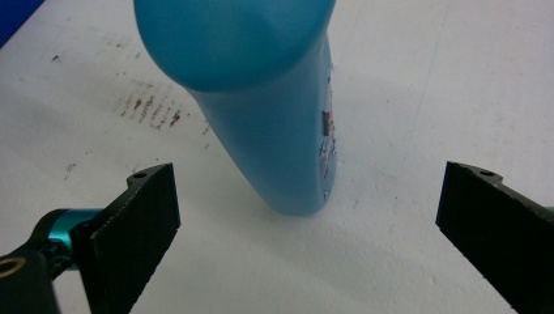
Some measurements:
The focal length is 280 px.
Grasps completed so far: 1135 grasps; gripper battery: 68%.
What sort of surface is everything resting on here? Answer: It is a pale, whitish flat surface with some dark scuff marks.
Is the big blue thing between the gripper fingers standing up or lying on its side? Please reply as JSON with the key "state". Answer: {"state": "upright"}
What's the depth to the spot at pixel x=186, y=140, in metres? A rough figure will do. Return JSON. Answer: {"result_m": 0.24}
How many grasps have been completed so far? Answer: So far, 1135 grasps have been completed.
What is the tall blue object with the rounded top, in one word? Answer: Bottle
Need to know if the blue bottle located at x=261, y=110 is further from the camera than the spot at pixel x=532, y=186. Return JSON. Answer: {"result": false}
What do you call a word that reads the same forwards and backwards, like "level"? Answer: A palindrome
